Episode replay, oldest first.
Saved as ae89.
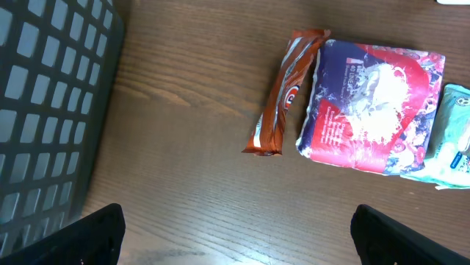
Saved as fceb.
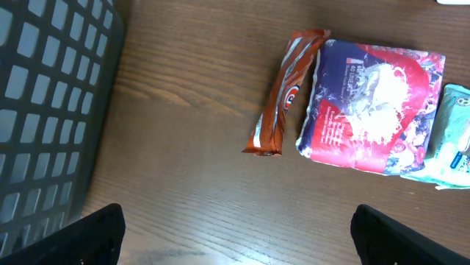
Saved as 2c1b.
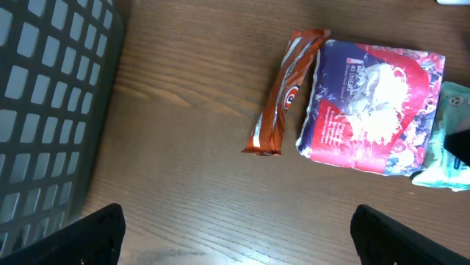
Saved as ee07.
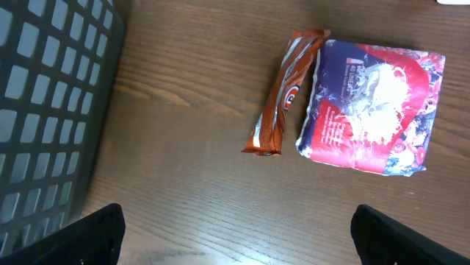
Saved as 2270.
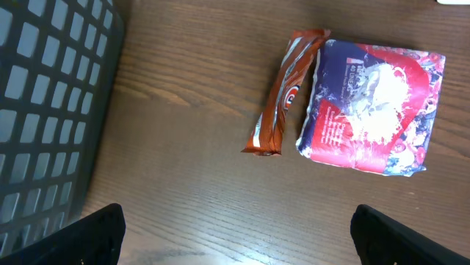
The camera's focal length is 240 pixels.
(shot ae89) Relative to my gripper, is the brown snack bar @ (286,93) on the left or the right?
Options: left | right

right

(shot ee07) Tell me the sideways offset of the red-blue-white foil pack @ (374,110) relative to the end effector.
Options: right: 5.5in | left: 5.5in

right: 5.5in

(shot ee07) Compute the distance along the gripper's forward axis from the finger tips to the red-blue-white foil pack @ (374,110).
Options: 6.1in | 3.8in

6.1in

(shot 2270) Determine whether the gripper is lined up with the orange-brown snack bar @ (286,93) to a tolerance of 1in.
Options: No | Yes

No

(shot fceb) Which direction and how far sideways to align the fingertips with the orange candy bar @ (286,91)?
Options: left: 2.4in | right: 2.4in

right: 2.4in

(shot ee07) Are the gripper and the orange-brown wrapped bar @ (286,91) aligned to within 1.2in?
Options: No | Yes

No

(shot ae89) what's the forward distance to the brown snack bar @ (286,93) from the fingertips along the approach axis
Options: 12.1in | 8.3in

8.3in

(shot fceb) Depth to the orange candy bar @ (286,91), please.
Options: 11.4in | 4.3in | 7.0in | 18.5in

11.4in

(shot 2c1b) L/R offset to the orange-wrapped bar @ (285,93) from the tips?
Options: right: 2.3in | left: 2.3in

right: 2.3in

